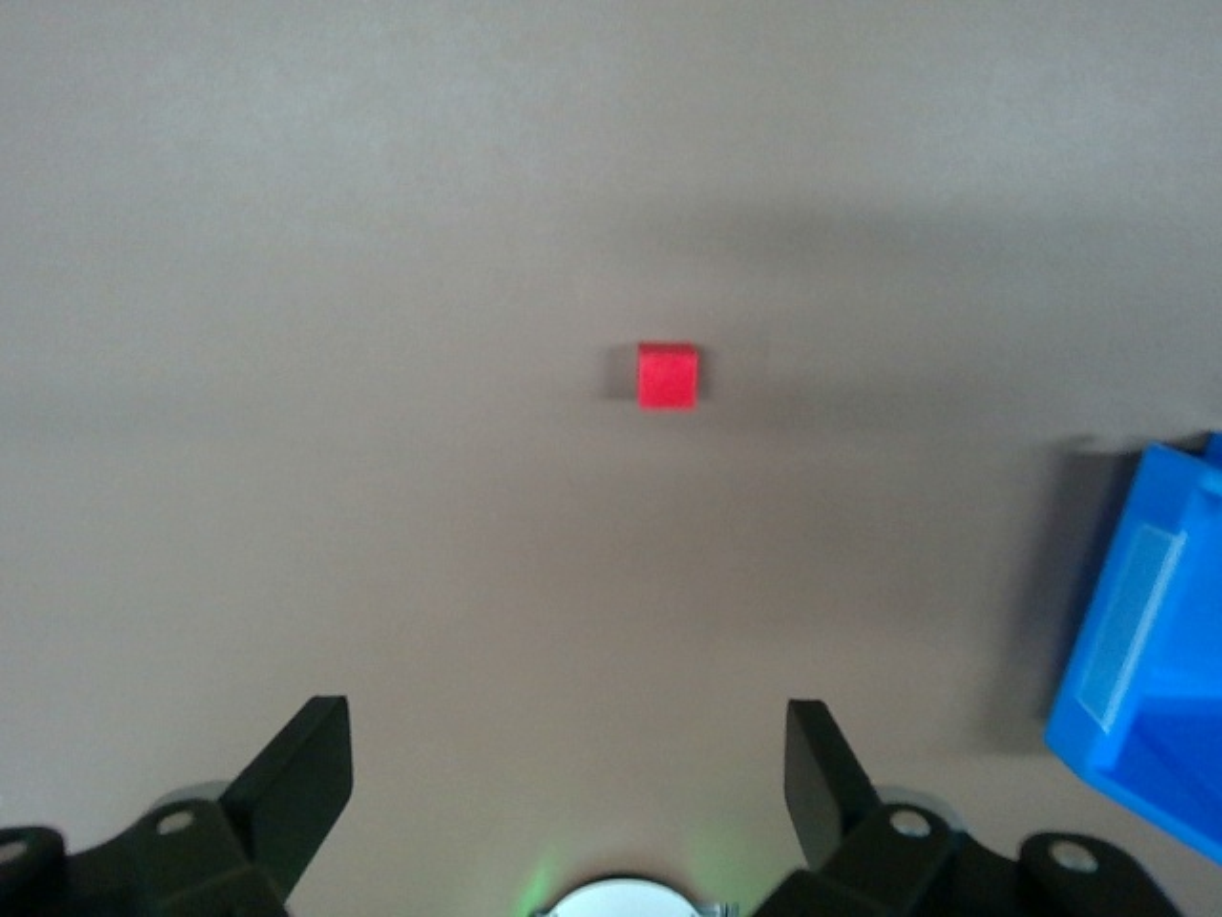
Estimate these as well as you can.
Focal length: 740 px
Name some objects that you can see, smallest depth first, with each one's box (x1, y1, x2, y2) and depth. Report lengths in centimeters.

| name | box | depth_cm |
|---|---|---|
| red cube | [638, 342, 699, 411] | 44.6 |
| blue plastic bin | [1046, 434, 1222, 864] | 57.6 |

